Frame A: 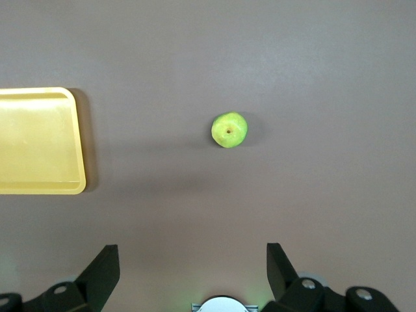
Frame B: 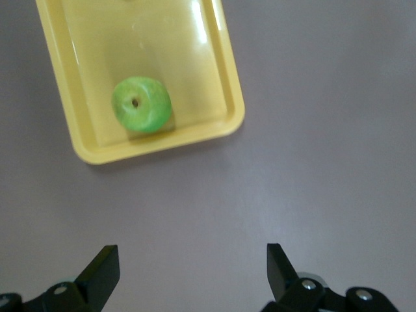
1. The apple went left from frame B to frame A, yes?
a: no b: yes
a
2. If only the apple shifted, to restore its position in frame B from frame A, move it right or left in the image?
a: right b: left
b
